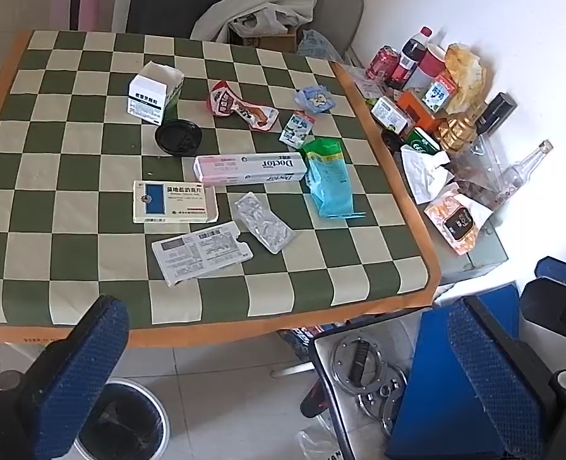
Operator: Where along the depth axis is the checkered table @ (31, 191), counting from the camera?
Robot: Its depth is about 540mm.
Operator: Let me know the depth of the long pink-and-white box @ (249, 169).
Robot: Roughly 699mm from the viewpoint.
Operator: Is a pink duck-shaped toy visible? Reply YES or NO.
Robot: NO
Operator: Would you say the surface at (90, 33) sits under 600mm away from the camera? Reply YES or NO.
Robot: NO
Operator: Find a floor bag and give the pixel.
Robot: (328, 457)
